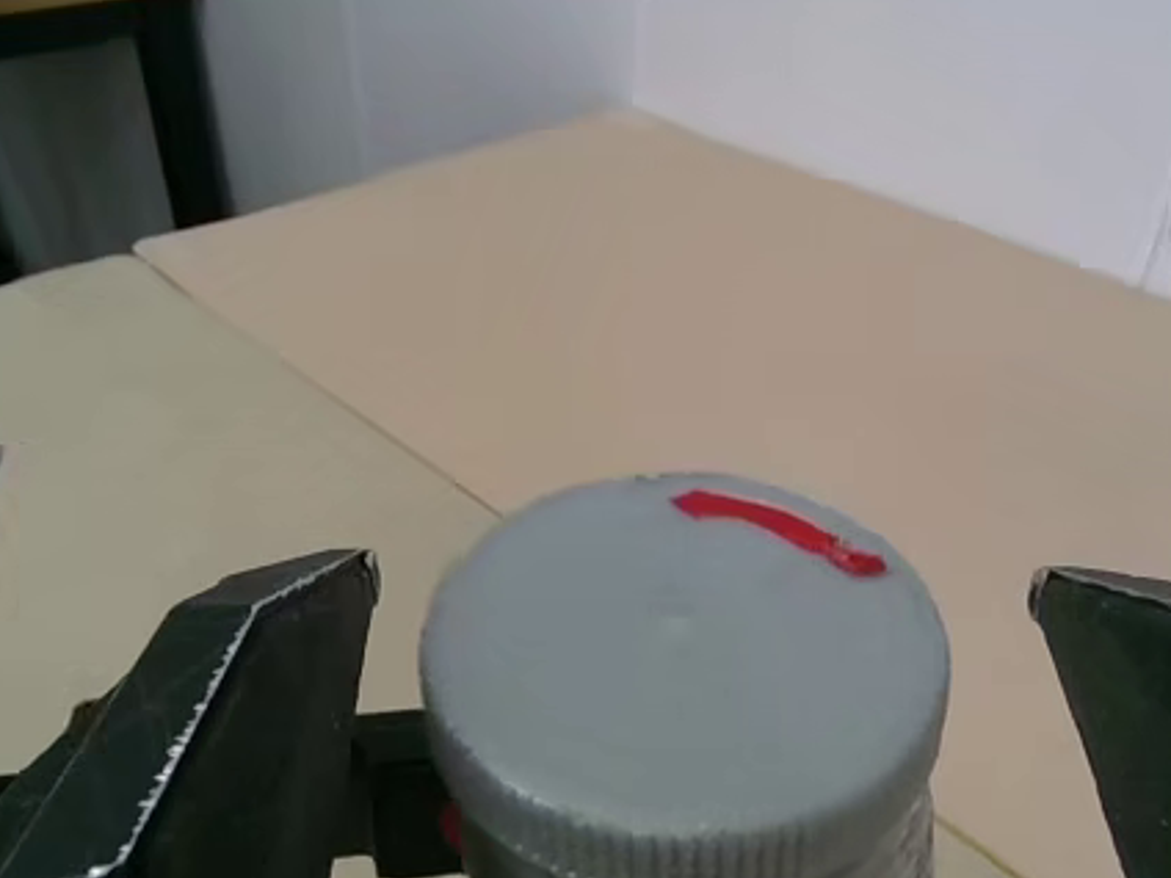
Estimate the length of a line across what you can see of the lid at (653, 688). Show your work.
Physical span ≈ 4.2 cm
Edges: (423, 688), (945, 688)
Apparent span = 945 - 423 = 522 px
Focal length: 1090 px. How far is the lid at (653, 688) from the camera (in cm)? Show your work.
Distance from the camera = focal length · physical span / apparent span = 1090 · 4.2 / 522 = 8.8 cm
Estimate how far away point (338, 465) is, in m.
0.44
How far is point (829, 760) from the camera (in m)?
0.08
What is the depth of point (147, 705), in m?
0.07
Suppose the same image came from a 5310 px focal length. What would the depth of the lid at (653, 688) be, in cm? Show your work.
Distance from the camera = focal length · physical span / apparent span = 5310 · 4.2 / 522 = 42.7 cm
